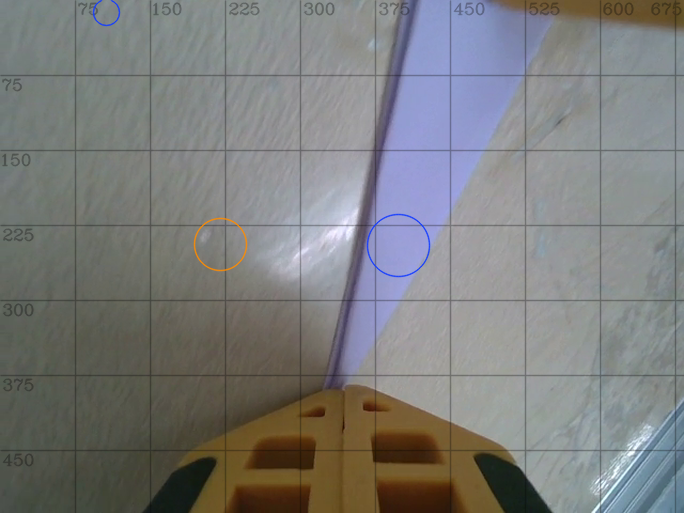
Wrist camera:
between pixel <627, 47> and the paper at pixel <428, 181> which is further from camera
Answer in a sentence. It would be pixel <627, 47>.
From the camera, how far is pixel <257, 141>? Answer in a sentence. I'd estimate 6.7 centimetres.
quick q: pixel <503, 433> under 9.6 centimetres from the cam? Nope
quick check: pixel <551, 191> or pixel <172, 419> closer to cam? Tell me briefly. Pixel <172, 419>, I think.
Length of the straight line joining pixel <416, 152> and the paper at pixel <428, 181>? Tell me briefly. Somewhere around 0.8 centimetres.
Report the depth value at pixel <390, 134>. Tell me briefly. 8.0 centimetres.
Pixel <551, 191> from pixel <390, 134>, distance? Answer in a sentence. It's about 5.8 centimetres.
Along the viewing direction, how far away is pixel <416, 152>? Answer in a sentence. Pixel <416, 152> sits about 8.4 centimetres away.
